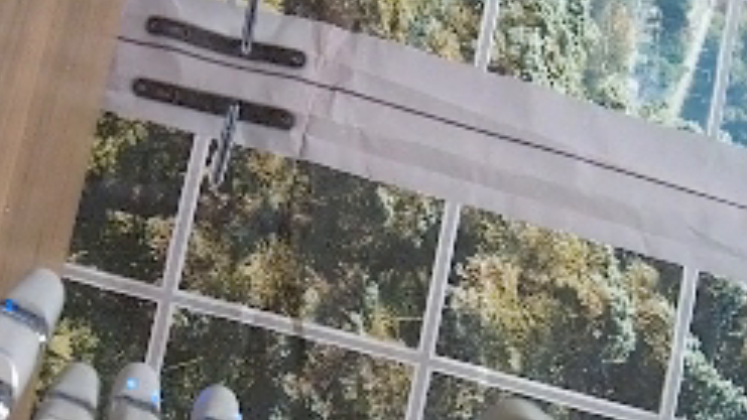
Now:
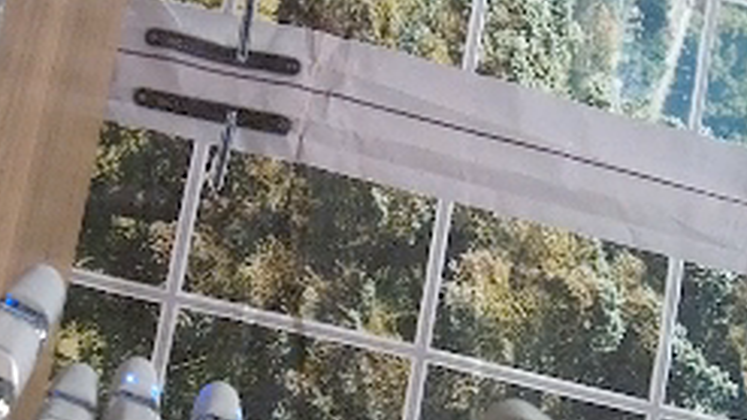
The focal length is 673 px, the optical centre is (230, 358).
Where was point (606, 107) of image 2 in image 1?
[622, 109]
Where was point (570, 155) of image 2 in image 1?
[583, 158]
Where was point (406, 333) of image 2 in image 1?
[410, 339]
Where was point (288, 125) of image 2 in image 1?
[292, 120]
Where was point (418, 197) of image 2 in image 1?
[425, 198]
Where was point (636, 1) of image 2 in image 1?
[656, 0]
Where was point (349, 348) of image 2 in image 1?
[350, 354]
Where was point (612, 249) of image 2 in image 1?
[625, 256]
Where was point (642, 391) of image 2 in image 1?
[652, 404]
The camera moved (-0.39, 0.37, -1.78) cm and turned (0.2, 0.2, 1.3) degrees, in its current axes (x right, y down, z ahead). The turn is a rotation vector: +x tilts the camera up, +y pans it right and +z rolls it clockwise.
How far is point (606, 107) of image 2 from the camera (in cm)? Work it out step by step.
Match in image 1: (622, 109)
Lens distortion: small, but non-square pixels can throw off triangulation
Estimated depth ≈ 55.7 cm
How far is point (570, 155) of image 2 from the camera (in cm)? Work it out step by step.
Match in image 1: (583, 158)
Lens distortion: small, but non-square pixels can throw off triangulation
Estimated depth ≈ 55.1 cm
